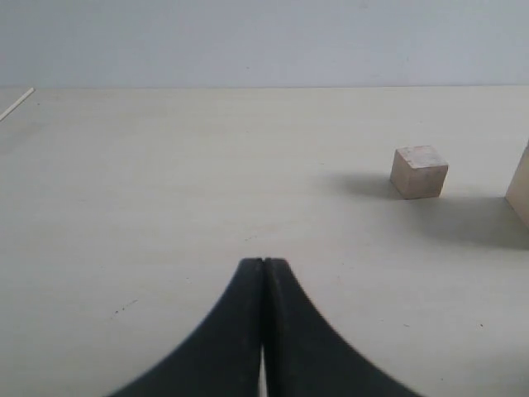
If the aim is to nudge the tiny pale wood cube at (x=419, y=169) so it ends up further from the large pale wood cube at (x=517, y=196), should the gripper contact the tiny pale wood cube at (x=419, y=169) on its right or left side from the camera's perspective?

right

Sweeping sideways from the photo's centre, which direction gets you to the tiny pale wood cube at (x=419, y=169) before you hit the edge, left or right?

right

